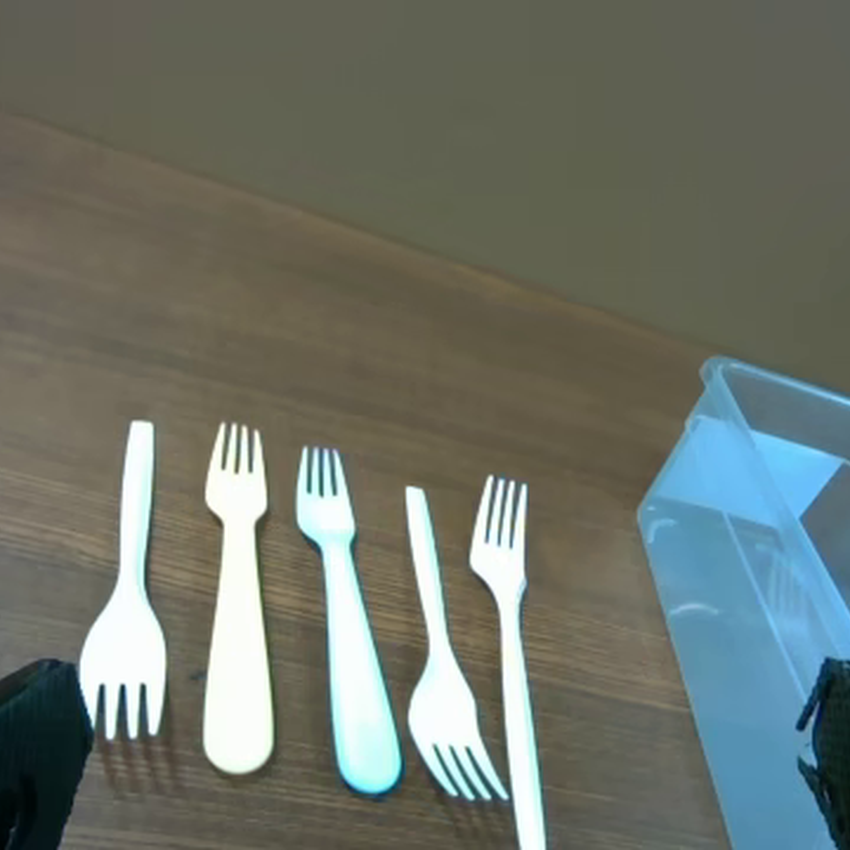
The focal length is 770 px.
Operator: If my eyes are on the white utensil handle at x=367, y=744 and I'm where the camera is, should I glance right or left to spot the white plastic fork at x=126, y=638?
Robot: Left
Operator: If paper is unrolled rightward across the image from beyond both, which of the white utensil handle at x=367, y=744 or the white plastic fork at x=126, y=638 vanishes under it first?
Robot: The white plastic fork
